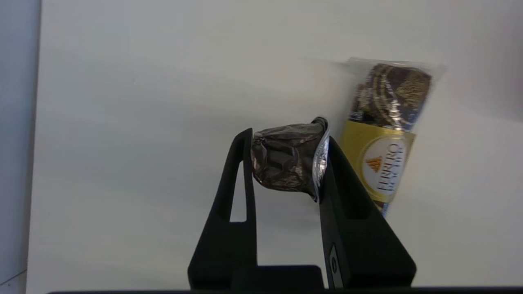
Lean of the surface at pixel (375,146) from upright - 68°
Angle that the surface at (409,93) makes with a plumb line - 76°
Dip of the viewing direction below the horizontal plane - 80°
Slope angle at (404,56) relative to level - 0°
